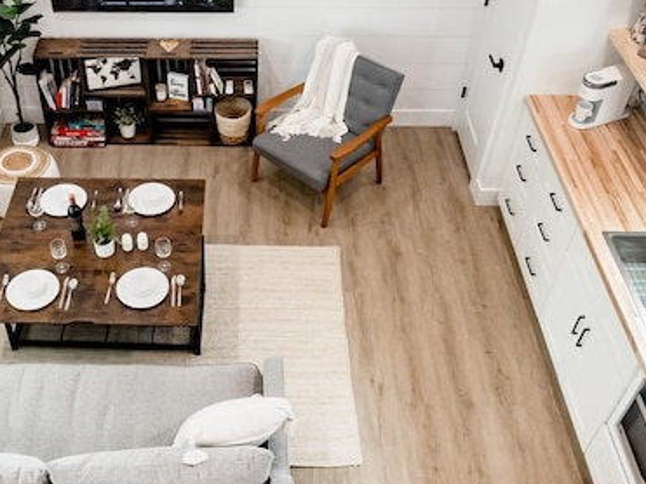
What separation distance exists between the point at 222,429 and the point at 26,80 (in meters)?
3.31

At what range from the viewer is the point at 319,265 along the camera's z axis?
4314 mm

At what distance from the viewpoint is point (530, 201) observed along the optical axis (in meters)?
4.15

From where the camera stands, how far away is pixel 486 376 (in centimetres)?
386

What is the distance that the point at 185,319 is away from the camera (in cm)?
338

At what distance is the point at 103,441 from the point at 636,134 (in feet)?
10.0

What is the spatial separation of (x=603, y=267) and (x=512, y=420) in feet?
3.04

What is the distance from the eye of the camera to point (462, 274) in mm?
4344

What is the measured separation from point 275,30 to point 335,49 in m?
0.45

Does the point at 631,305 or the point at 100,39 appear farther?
the point at 100,39

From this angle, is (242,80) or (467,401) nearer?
(467,401)

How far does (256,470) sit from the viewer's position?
2.57 metres

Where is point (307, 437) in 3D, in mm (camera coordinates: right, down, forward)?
(-81, 941, 3521)

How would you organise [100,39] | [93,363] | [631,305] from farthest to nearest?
[100,39] > [93,363] > [631,305]

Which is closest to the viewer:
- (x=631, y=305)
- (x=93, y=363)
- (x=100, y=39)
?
(x=631, y=305)

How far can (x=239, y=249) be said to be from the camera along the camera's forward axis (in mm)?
4348

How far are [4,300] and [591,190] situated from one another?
2847mm

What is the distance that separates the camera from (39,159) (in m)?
4.22

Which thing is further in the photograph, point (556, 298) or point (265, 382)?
point (556, 298)

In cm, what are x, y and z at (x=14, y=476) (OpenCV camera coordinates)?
(-109, 83, 248)

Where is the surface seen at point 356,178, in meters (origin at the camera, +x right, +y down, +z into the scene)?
(0.21, -0.43, 4.91)

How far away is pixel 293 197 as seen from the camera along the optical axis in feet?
15.5

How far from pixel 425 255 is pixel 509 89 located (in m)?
1.06
